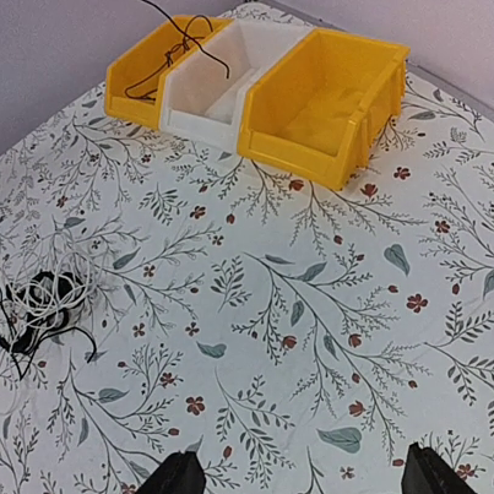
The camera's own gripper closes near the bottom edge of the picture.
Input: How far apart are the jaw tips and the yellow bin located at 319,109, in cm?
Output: 44.1
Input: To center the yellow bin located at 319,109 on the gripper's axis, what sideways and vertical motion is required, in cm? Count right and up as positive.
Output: (2.9, 4.4)
